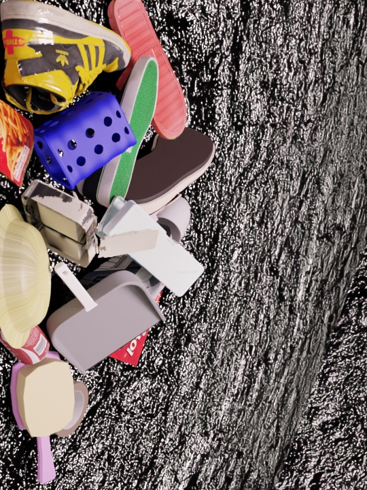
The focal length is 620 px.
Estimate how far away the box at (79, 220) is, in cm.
85.4
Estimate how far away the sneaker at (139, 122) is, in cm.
95.3
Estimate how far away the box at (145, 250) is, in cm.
97.4
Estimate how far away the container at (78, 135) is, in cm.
84.9
